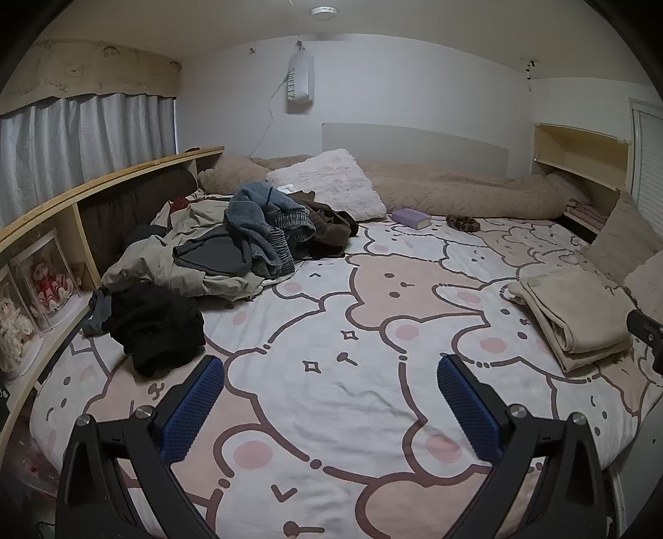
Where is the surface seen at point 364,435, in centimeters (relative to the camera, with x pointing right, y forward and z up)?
(4.6, 27.6, -19.0)

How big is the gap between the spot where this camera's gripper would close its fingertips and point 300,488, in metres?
0.210

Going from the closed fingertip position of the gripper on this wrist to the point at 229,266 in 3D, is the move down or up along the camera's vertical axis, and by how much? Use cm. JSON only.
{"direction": "up", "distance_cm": 7.3}

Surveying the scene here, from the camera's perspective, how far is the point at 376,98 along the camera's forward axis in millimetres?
1062

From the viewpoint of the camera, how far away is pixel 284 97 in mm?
1067

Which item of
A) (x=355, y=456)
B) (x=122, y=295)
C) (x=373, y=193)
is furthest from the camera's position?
(x=373, y=193)

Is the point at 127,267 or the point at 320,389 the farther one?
the point at 127,267

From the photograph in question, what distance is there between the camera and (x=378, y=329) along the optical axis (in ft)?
1.500

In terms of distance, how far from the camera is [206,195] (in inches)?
39.48

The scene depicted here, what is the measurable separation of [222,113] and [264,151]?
0.353m

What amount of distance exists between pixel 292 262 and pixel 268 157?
91.4 centimetres

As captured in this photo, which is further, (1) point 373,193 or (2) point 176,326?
(1) point 373,193

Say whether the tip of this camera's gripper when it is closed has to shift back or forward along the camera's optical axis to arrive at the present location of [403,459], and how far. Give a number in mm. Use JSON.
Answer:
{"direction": "forward", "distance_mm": 111}

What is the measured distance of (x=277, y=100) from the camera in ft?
3.520

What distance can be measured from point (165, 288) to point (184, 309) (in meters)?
0.081

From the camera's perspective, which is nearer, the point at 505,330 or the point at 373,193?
the point at 505,330

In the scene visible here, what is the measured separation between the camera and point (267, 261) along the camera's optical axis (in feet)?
1.898

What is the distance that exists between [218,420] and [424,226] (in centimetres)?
93.0

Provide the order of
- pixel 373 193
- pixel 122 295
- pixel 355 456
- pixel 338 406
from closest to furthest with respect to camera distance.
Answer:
pixel 355 456 < pixel 338 406 < pixel 122 295 < pixel 373 193

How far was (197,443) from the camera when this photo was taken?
24.8 centimetres

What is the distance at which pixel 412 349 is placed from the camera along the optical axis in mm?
406

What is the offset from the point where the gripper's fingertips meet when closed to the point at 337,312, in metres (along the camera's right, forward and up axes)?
(0.019, 0.374, -0.022)

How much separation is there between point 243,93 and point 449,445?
1587 mm

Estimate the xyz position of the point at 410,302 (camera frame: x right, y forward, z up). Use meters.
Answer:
(0.173, 0.523, -0.040)

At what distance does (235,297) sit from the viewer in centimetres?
52.5

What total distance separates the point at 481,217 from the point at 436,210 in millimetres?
253

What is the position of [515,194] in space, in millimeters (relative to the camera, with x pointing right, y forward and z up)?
(997, 1030, 478)
